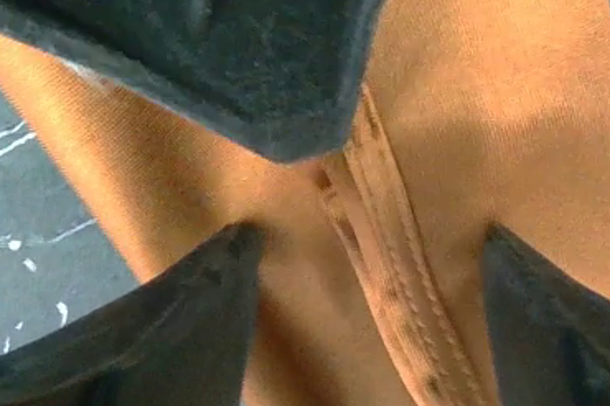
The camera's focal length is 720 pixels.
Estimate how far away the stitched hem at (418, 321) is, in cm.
15.0
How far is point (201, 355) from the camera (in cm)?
10.5
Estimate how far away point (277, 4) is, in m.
0.084
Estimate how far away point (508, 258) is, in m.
0.125
